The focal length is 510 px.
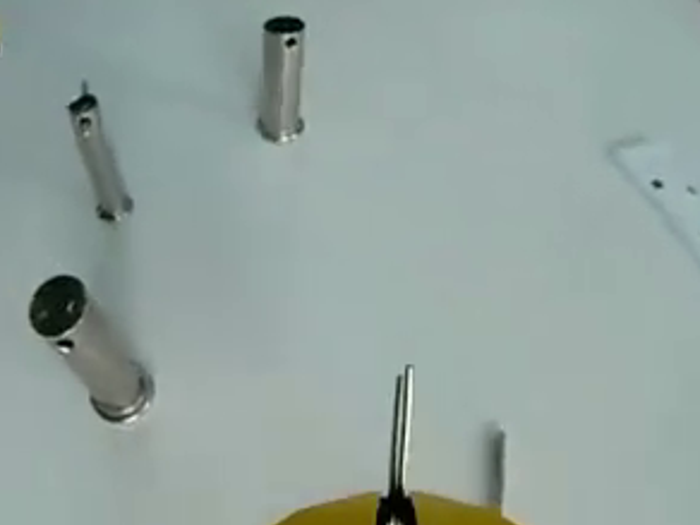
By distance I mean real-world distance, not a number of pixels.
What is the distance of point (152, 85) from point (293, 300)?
0.577 feet

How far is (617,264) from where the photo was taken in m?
0.242

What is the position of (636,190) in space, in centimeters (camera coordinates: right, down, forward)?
(17.8, -4.6, 28.1)

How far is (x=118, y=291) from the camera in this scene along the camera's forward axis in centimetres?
20.0

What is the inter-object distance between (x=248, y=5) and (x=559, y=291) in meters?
0.306

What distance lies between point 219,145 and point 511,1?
0.337 metres

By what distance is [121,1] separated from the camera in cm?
35.0

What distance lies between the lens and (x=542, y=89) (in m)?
0.332

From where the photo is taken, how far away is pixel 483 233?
9.50 inches

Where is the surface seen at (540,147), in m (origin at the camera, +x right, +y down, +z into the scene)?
(0.115, -0.070, 0.289)

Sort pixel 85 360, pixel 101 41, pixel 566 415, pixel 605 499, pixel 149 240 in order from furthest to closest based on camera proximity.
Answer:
1. pixel 101 41
2. pixel 149 240
3. pixel 566 415
4. pixel 605 499
5. pixel 85 360

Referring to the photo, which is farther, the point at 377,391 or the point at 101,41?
the point at 101,41

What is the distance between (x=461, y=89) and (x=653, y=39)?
0.320 metres

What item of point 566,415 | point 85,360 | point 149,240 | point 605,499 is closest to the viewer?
point 85,360

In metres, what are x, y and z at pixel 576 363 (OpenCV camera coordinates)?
(0.099, 0.044, 0.204)

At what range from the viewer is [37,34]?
31.5 centimetres

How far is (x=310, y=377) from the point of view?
7.44 inches

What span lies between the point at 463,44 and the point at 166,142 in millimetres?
231

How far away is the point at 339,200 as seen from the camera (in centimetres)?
24.3

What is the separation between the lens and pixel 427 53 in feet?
1.105

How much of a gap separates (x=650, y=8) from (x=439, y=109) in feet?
1.530

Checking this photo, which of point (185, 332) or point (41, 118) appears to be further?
point (41, 118)
